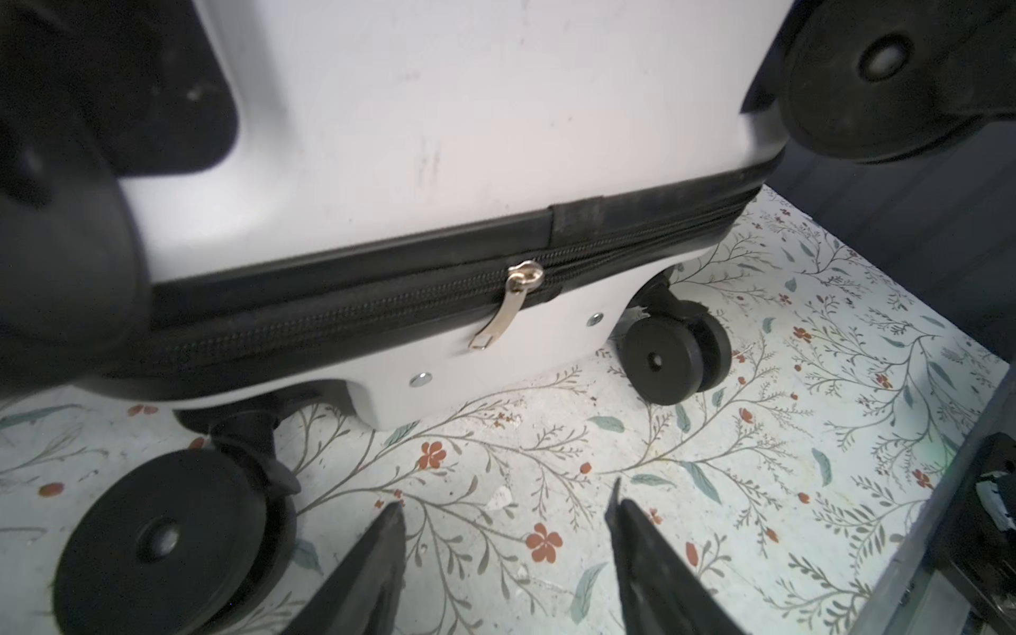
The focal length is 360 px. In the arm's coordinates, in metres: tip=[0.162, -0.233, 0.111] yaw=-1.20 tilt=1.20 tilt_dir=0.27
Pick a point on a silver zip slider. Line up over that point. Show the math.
Silver zip slider: at (524, 281)
Where the gripper would land: (454, 580)
Offset right in the picture ≈ 0.003 m
Offset up in the picture ≈ 0.068 m
Picture right, in the arm's axes = (cos(yaw), sin(yaw)) = (cos(-1.20), sin(-1.20)) = (0.362, -0.932)
Picture up, in the arm's axes = (-sin(yaw), cos(yaw)) = (0.932, 0.362)
Move = offset right × picture right + offset up × picture up = 0.003 × (0.362, -0.932) + 0.068 × (0.932, 0.362) = (0.064, 0.022) m
Target = tip + move = (0.162, -0.233) + (0.064, 0.022) = (0.226, -0.211) m
Distance to move = √(0.064² + 0.022²) = 0.068 m
Already lined up (within 0.02 m)? 0.068 ≥ 0.02, so no
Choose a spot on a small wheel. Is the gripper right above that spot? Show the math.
Small wheel: at (661, 355)
Where the gripper would land: (454, 580)
Offset right in the picture ≈ 0.121 m
Offset up in the picture ≈ 0.112 m
Picture right, in the arm's axes = (cos(yaw), sin(yaw)) = (cos(-1.20), sin(-1.20)) = (0.362, -0.932)
Picture up, in the arm's axes = (-sin(yaw), cos(yaw)) = (0.932, 0.362)
Move = offset right × picture right + offset up × picture up = 0.121 × (0.362, -0.932) + 0.112 × (0.932, 0.362) = (0.148, -0.072) m
Target = tip + move = (0.162, -0.233) + (0.148, -0.072) = (0.310, -0.305) m
Distance to move = √(0.148² + (-0.072)²) = 0.165 m
Lined up (within 0.02 m)? 0.165 ≥ 0.02, so no
